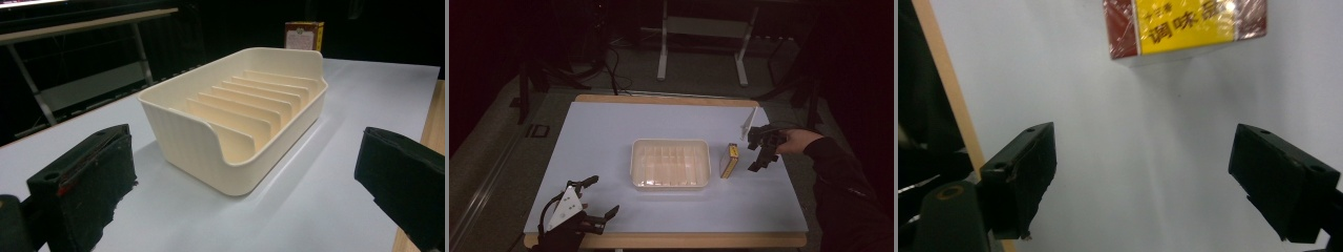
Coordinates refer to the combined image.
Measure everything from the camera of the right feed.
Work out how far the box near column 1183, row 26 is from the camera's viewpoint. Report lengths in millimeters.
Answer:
85 mm
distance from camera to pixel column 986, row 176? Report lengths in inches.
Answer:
2.3 in
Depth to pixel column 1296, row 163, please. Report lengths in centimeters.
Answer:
6.5 cm
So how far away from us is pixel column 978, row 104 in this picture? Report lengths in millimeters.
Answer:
228 mm
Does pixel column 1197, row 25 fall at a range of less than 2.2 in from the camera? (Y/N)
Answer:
N
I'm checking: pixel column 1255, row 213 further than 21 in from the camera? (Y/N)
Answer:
N
